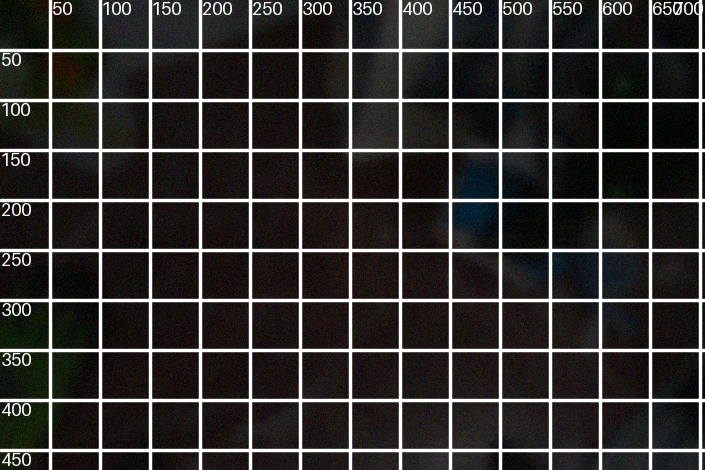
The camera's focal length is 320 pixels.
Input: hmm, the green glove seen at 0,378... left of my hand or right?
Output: left
